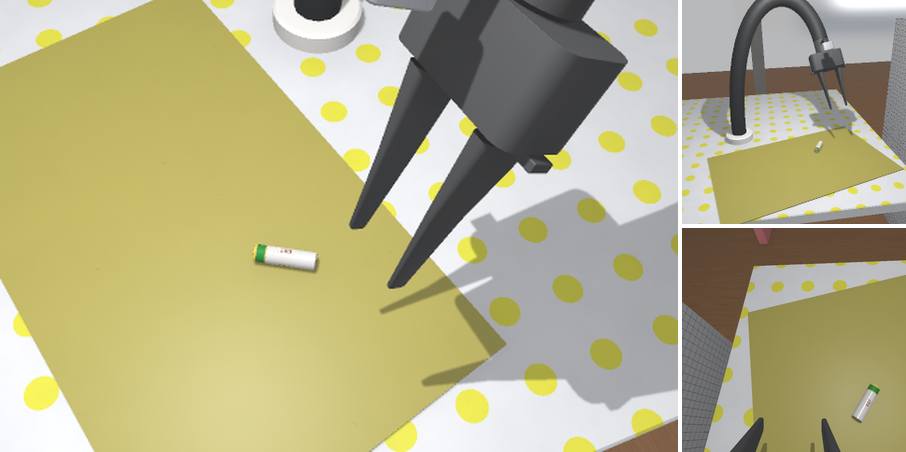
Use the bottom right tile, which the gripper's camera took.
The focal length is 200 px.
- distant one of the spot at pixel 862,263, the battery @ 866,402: spot at pixel 862,263
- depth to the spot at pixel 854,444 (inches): 9.7
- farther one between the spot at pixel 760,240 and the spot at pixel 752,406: spot at pixel 760,240
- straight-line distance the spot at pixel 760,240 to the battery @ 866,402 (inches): 64.5
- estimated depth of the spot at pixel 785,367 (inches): 12.1
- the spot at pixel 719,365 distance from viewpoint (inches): 32.0
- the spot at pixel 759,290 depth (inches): 15.2
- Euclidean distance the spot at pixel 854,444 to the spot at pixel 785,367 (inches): 5.5
